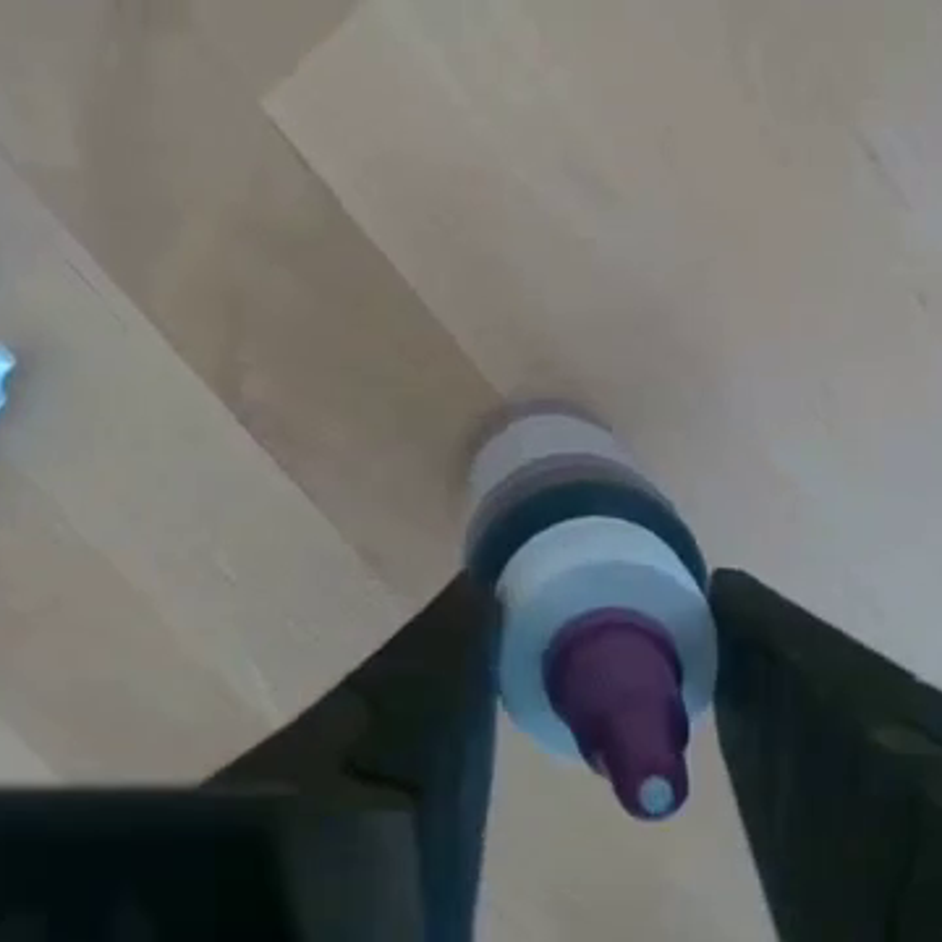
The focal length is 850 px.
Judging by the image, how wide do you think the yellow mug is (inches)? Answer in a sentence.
I can't find the yellow mug in this picture.
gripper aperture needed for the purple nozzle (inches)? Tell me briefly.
The purple nozzle: about 0.5 inches.
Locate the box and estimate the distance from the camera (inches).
No box in view, so I can't say.
